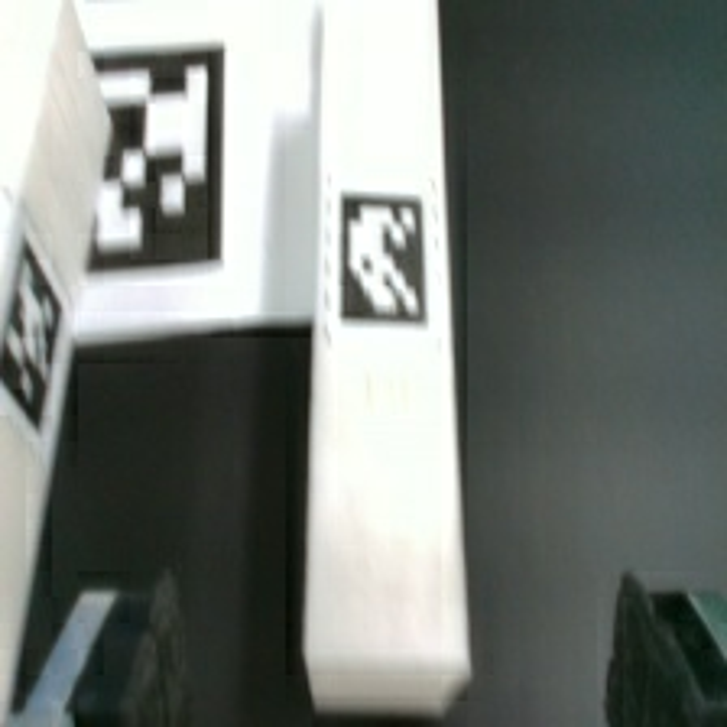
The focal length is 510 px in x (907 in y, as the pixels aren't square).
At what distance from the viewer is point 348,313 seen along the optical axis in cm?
11.4

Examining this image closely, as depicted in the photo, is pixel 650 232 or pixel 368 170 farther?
pixel 650 232

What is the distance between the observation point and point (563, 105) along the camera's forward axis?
0.175 metres

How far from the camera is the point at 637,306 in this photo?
15.5cm

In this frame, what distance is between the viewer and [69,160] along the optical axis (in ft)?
0.459

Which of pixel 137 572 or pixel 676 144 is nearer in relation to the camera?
pixel 137 572

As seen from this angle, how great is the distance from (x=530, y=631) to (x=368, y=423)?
54 millimetres

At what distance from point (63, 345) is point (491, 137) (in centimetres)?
13.2

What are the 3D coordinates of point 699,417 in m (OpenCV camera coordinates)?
(0.094, 0.009, 0.146)

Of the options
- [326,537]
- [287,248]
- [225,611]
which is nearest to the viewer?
[326,537]

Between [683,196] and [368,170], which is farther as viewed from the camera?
[683,196]

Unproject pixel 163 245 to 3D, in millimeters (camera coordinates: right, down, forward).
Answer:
(-61, -19, 152)

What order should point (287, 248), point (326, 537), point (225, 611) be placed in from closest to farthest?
point (326, 537)
point (225, 611)
point (287, 248)

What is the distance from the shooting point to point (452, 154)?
0.167 m

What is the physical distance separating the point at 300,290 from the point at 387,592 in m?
0.068

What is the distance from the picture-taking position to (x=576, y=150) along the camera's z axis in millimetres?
170

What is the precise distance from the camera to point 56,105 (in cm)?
13.4

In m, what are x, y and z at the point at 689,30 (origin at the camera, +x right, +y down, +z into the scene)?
(0.118, -0.068, 0.188)

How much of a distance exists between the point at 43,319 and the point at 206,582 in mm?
55

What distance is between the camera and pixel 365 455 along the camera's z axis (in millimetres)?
105

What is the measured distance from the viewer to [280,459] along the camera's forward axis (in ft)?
0.447
